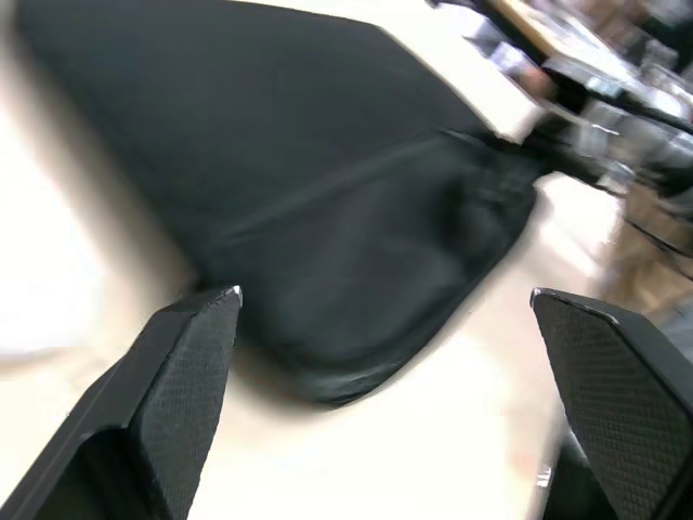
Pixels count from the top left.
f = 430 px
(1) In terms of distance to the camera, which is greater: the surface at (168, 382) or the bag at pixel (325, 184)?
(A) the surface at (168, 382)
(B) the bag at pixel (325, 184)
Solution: B
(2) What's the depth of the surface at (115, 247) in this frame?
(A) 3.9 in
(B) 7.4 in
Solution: B
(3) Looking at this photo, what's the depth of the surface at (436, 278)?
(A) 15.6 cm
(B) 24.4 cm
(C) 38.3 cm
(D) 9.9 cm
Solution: B
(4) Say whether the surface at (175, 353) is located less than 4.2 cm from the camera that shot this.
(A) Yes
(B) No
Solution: B
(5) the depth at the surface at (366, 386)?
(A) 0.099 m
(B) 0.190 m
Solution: B
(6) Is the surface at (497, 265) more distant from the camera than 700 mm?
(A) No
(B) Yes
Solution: A
